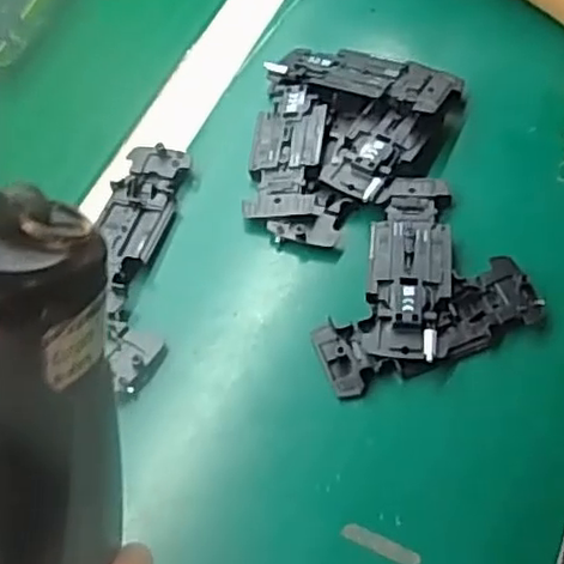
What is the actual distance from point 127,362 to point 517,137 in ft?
0.954

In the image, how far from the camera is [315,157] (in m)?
0.485

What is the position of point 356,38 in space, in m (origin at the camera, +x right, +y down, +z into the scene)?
(0.055, -0.180, 0.569)

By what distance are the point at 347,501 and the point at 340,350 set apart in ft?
0.276

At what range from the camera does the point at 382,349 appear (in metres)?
0.417

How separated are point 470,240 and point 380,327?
83 millimetres

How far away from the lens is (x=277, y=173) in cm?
48.6

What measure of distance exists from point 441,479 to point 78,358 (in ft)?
0.935

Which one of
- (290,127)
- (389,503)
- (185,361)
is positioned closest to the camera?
(389,503)

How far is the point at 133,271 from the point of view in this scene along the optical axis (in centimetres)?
45.9

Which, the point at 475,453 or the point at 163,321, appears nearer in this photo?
the point at 475,453

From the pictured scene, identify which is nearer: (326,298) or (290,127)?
(326,298)

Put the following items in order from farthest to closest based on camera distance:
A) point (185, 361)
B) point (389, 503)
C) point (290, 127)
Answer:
1. point (290, 127)
2. point (185, 361)
3. point (389, 503)

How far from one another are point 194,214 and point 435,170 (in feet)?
0.522

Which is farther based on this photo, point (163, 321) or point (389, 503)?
point (163, 321)

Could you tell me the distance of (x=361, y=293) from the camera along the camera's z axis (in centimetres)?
43.9

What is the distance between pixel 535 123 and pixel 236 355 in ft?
0.835

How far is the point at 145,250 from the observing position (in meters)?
0.469

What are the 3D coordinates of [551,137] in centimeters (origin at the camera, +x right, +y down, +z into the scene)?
(17.8, -9.5, 50.1)

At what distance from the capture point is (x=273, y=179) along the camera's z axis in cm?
48.3

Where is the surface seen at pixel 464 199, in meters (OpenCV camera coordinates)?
(0.114, -0.051, 0.474)

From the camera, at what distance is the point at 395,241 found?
451mm

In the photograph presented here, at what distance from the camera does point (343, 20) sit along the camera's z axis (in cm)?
57.9
